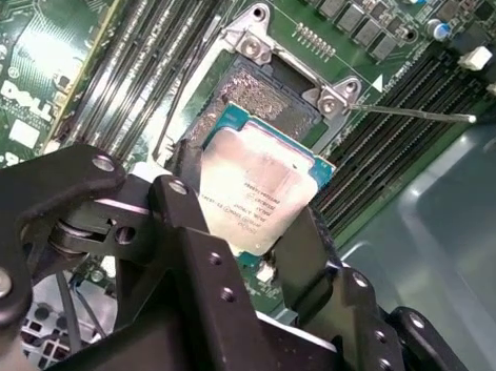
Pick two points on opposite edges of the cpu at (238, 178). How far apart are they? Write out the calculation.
Physical size ≈ 4.3 cm
Opposite edges: (201, 154), (296, 216)
Size in the image = √((296 − 201)² + (216 − 154)²) = 113 px
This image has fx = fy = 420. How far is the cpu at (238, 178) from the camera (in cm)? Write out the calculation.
Depth = focal length × physical size / size in the image = 420 × 4.3 / 113 = 16.0 cm
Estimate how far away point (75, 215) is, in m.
0.102
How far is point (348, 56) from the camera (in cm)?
19.3
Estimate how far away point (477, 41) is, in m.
0.174
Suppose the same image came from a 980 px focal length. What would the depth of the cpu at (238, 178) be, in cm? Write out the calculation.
Depth = focal length × physical size / size in the image = 980 × 4.3 / 113 = 37.3 cm
